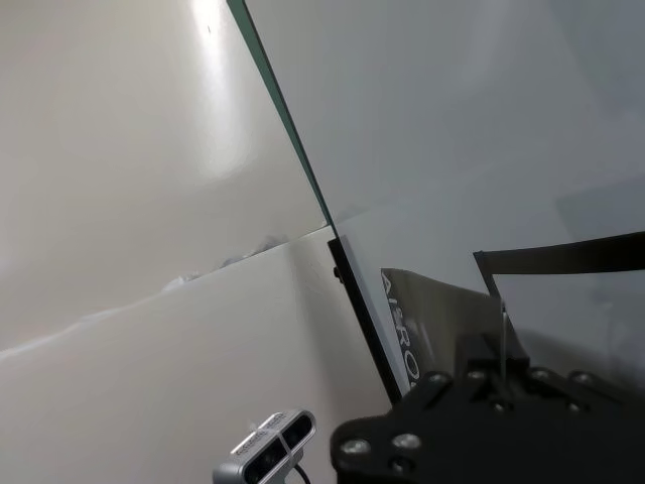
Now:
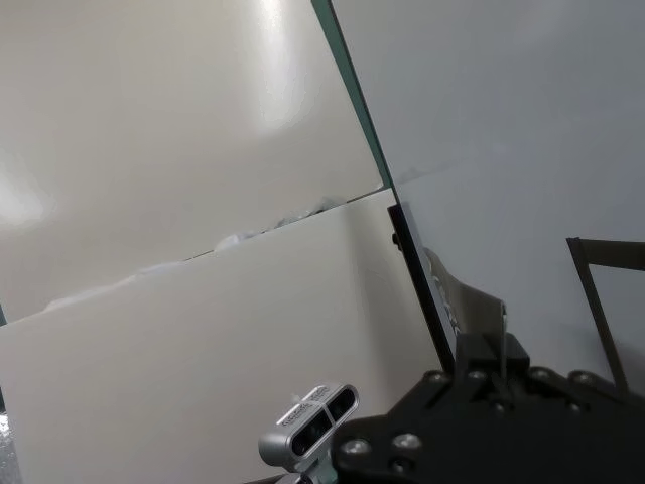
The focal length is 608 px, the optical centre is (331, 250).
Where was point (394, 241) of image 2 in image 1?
[335, 274]
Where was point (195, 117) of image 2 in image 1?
[138, 162]
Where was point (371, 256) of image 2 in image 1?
[315, 291]
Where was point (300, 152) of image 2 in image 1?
[244, 194]
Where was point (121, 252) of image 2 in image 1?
[64, 298]
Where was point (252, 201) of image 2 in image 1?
[197, 242]
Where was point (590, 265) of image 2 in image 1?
[493, 275]
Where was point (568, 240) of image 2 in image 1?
[474, 254]
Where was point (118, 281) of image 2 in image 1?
[61, 327]
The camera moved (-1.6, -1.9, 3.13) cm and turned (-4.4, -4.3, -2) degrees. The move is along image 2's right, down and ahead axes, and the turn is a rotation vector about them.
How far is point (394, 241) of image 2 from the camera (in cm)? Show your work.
Same point in image 1: (335, 274)
Lens distortion: small
Without the rotation = (335, 274) rotated by (4.4, 4.3, 2) degrees = (381, 228)
Parallax in x = 381 - 394 = -13 px
Pixels from centre = 381 - 331 = 50 px
Depth = (focal length · move right - pixels from centre · move ahead) / parallax = (608 · (-1.6) - 50 · 3.13) / (-13) = (-972.8 - 156.5) / (-13) = -1129.3 / (-13) = 86.9 cm
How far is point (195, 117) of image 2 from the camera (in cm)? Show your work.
Same point in image 1: (138, 162)
Lens distortion: small
Without the rotation = (138, 162) rotated by (4.4, 4.3, 2) degrees = (189, 110)
Parallax in y = 110 - 117 = -7 px, too small to triangulate
Depth ≈ 113.4 cm
